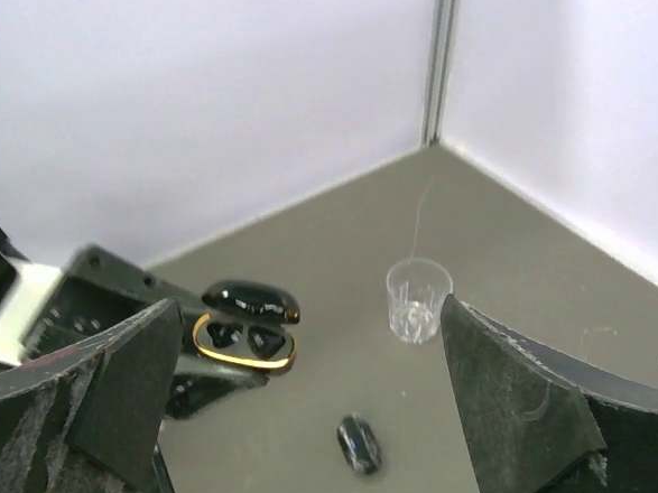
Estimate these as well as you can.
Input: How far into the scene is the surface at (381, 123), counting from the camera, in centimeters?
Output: 90.0 cm
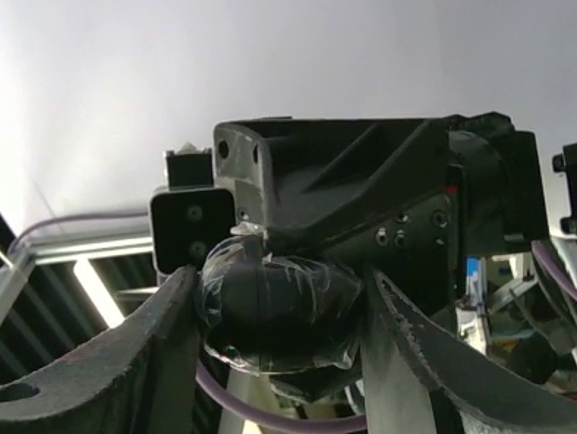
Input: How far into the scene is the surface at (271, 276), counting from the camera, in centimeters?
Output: 12.7 cm
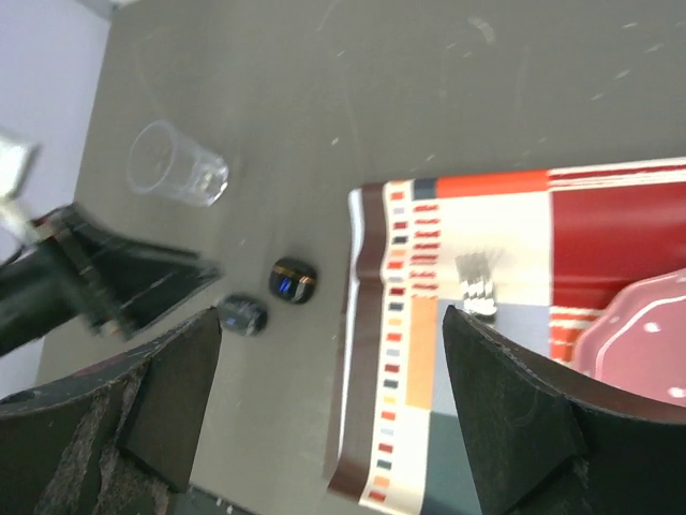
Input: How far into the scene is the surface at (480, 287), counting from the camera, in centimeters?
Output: 35.3 cm
